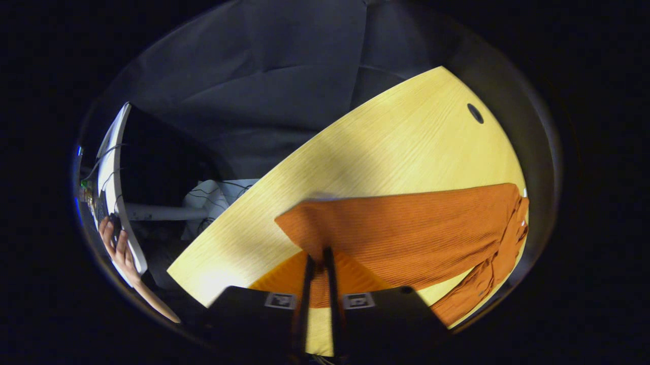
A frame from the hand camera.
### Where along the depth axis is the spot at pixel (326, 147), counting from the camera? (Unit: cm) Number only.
15.6

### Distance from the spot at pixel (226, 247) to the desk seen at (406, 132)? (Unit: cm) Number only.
24.7

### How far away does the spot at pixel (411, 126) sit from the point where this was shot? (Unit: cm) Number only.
16.7

